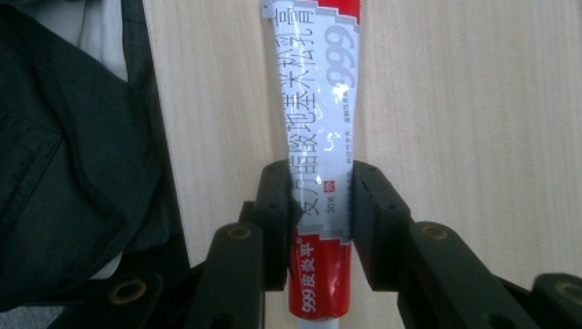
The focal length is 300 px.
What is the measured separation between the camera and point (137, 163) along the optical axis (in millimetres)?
191

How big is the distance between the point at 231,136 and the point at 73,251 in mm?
163

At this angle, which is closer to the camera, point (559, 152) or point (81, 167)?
point (559, 152)

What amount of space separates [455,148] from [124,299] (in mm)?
115

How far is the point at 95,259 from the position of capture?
20.6 centimetres

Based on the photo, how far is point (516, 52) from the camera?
0.111 metres

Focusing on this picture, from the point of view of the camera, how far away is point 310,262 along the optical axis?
8.9cm

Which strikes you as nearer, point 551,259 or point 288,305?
point 288,305

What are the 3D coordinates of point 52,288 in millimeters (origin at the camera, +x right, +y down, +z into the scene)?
(-166, 87, 207)

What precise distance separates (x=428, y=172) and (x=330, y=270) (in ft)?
0.184

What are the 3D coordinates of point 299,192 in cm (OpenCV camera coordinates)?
(0.3, 0.8, 8.7)

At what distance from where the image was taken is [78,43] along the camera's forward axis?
193 millimetres

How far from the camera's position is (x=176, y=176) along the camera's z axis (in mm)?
111

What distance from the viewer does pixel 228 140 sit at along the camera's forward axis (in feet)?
0.365

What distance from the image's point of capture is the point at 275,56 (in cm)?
10.9

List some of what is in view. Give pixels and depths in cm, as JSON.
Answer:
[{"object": "dark sleeve", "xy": [76, 150], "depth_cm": 18.7}, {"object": "tube", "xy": [323, 124], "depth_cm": 8.5}]
